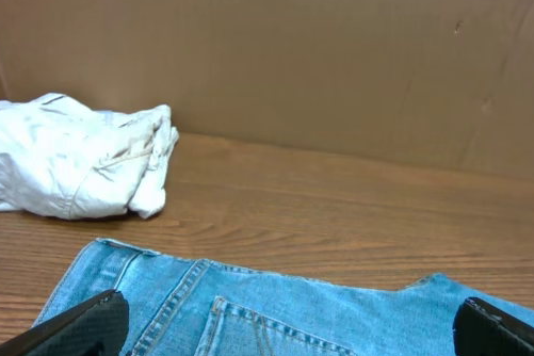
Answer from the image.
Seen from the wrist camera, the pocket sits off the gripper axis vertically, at 14.5 cm down.
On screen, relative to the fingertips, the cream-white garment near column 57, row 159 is higher.
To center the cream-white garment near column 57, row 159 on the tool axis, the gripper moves 25.1 cm left and 6.0 cm down.
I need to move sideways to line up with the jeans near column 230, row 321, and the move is 5.1 cm left.
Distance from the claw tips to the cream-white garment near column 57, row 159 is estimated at 37.1 cm.
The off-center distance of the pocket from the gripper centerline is 3.2 cm left.
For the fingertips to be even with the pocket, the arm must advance 10.6 cm.
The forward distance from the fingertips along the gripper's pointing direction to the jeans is 12.7 cm.
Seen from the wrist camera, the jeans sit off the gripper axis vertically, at 14.2 cm down.
